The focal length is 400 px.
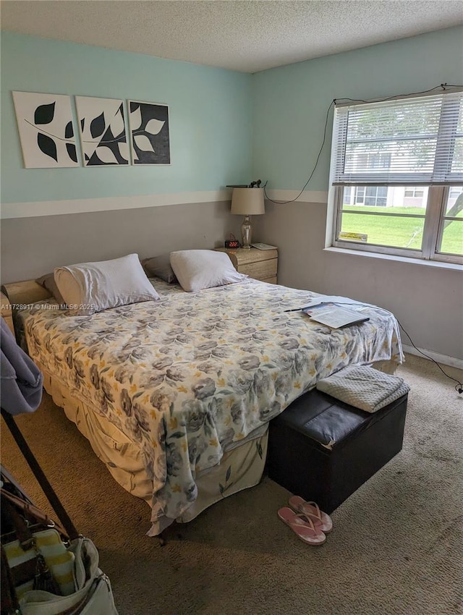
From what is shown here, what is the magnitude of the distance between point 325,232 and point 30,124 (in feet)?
8.53

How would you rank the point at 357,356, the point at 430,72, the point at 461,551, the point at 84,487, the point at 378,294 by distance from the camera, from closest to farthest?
the point at 461,551 < the point at 84,487 < the point at 357,356 < the point at 430,72 < the point at 378,294

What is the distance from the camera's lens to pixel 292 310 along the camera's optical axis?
2688mm

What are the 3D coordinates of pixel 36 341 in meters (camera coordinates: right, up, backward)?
(-1.28, -0.22, -2.61)

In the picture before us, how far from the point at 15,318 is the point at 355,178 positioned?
119 inches

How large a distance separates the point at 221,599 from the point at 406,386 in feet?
4.43

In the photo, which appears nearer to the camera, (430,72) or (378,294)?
(430,72)

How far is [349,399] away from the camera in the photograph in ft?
6.52

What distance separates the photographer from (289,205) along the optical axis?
160 inches

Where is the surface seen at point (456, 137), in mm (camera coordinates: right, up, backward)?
(1629, 1235, -2893)

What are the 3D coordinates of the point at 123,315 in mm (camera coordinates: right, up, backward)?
(-727, -56, -2684)

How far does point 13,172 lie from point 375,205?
2912mm

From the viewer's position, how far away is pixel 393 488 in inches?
78.9

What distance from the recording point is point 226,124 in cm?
400

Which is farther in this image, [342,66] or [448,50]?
[342,66]

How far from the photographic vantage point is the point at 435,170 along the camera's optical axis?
3.03 m

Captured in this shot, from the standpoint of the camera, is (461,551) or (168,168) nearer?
(461,551)

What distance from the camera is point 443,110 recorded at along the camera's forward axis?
2.91 meters

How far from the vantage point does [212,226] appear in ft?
13.6

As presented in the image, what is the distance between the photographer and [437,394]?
2807 mm

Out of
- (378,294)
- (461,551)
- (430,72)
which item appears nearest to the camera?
(461,551)

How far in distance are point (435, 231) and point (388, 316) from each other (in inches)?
39.1

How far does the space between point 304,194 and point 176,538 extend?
10.4ft
